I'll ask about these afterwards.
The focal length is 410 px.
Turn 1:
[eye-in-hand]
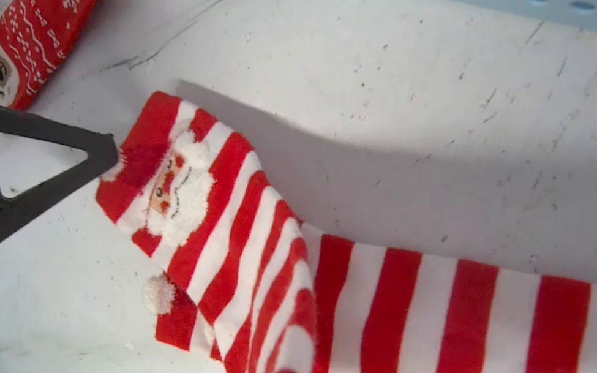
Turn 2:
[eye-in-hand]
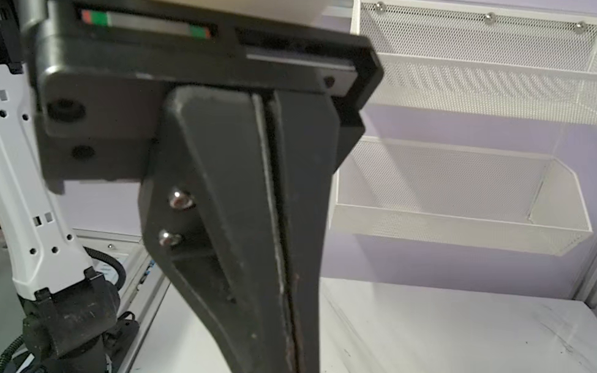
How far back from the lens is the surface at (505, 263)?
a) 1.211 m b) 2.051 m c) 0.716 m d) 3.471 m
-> c)
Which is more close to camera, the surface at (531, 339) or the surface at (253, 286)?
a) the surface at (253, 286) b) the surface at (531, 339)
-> a)
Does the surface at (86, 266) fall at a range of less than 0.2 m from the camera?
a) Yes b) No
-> b)
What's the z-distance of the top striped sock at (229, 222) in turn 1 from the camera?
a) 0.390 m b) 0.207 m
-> b)
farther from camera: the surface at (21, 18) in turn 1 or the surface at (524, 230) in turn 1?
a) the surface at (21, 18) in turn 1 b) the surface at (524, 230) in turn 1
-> a)
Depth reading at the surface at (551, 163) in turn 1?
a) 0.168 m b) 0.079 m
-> a)
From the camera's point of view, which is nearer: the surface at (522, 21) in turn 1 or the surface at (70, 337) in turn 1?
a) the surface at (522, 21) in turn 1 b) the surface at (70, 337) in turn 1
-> a)
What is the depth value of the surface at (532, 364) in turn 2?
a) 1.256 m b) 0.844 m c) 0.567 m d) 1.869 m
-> c)
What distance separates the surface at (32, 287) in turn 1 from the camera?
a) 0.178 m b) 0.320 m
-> b)
